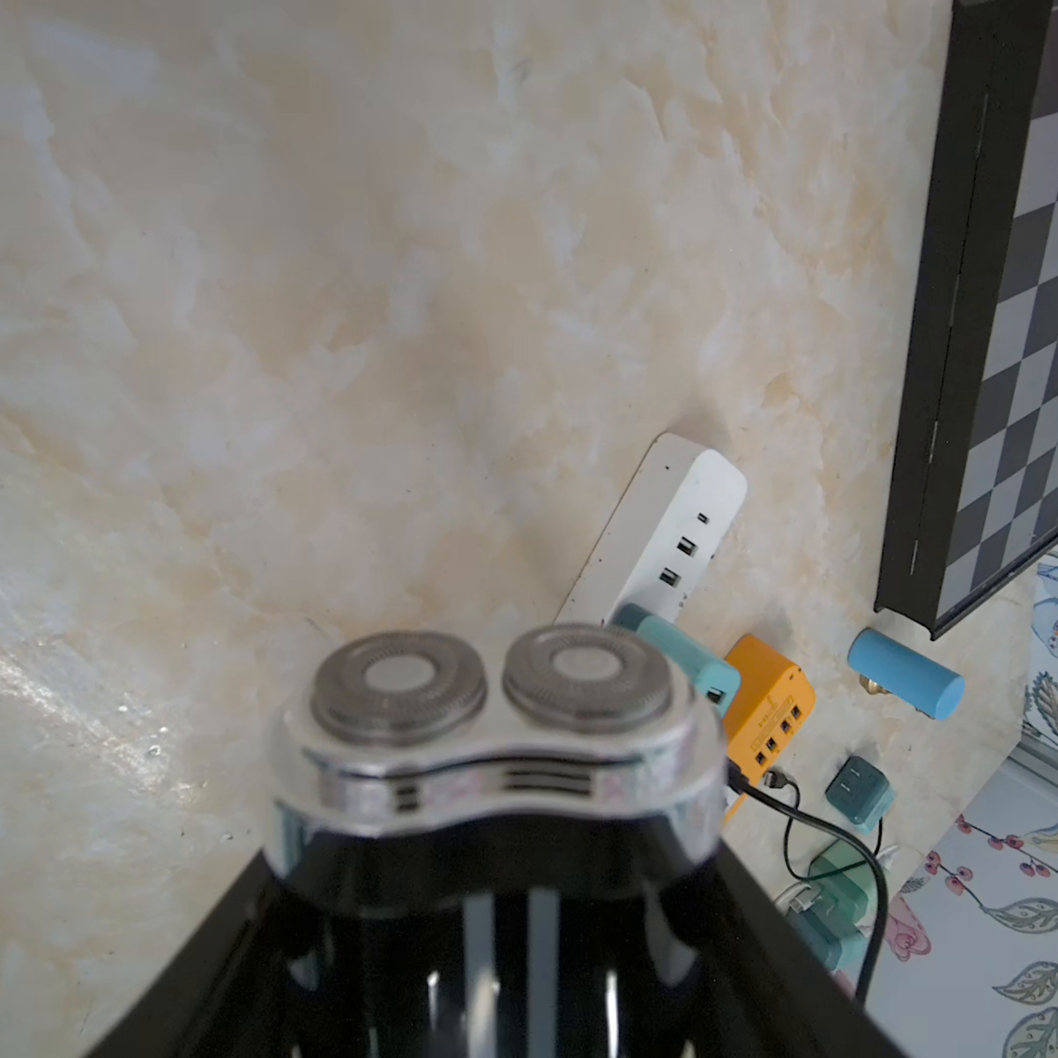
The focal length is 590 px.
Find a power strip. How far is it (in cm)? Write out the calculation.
Position in the image: (685, 494)
Edge pixels: (608, 520), (703, 572)
Span in the image = √((703 − 608)² + (572 − 520)²) = 108 px
True span ≈ 4.6 cm
Distance from the camera = focal length × true span / span in the image = 590 × 4.6 / 108 = 25.1 cm
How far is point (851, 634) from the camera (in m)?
0.395
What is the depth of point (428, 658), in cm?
7.0
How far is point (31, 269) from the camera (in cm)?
13.9
